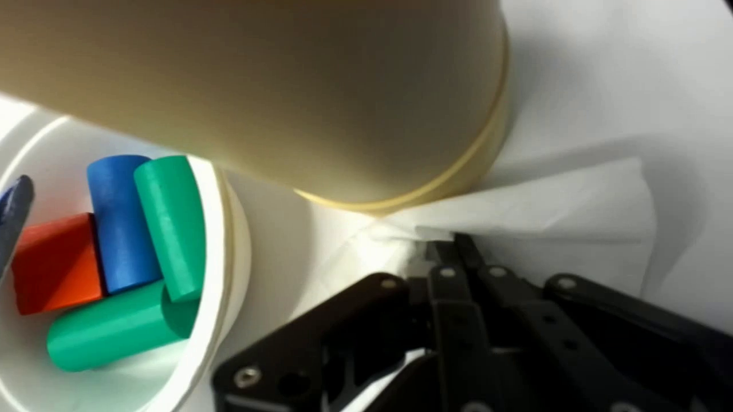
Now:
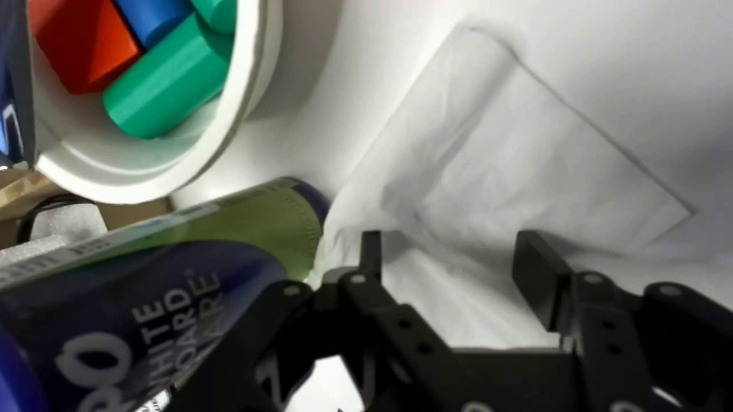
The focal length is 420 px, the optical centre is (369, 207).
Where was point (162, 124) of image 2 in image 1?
[96, 361]
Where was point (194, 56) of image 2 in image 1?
[148, 320]
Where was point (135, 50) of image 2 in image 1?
[99, 294]
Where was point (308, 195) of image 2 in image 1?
out of view
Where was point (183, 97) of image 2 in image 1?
[125, 346]
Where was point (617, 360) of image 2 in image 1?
on the gripper
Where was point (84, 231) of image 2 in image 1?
out of view
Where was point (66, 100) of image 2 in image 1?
[14, 317]
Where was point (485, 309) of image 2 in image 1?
out of view
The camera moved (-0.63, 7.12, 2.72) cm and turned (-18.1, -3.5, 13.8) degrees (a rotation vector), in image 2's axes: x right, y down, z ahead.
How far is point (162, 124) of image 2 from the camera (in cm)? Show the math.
Same point in image 1: (96, 361)
Lens distortion: small
With the camera's turn undone = (96, 361) rotated by (18.1, 3.5, -13.8) degrees = (175, 270)
Disparity in y = 270 - 124 = 146 px
Pixels from centre = 270 - 207 = 63 px
Depth = (focal length * move down - pixels from centre * move ahead) / disparity = (420 * 7.12 - 63 * 2.72) / 146 = (2990.4 - 171.36) / 146 = 2819.04 / 146 = 19.3 cm
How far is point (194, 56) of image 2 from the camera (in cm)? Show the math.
Same point in image 1: (148, 320)
Lens distortion: small
With the camera's turn undone = (148, 320) rotated by (18.1, 3.5, -13.8) degrees = (205, 227)
Disparity in y = 227 - 56 = 171 px
Pixels from centre = 227 - 207 = 20 px
Depth = (focal length * move down - pixels from centre * move ahead) / disparity = (420 * 7.12 - 20 * 2.72) / 171 = (2990.4 - 54.4) / 171 = 2936 / 171 = 17.2 cm
